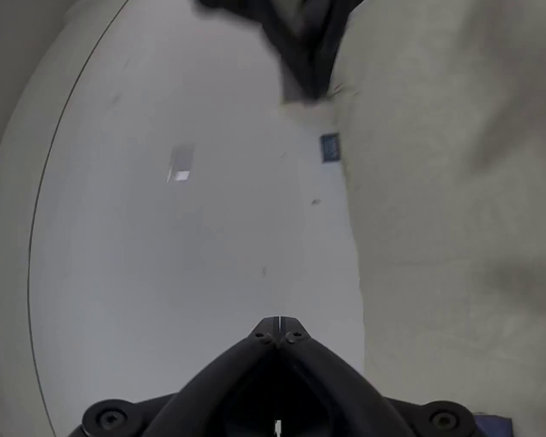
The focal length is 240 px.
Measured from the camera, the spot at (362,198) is 82.9 cm away.
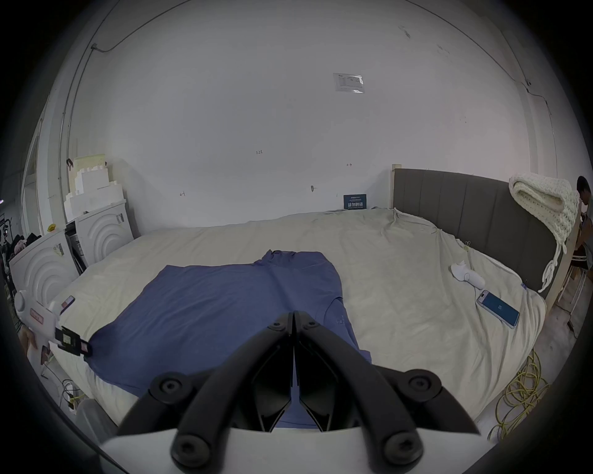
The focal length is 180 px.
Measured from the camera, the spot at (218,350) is 28.1 cm away.
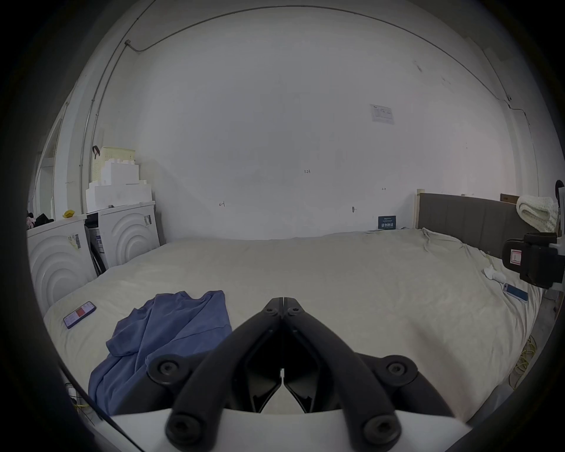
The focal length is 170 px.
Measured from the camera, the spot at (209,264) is 71.2 cm away.
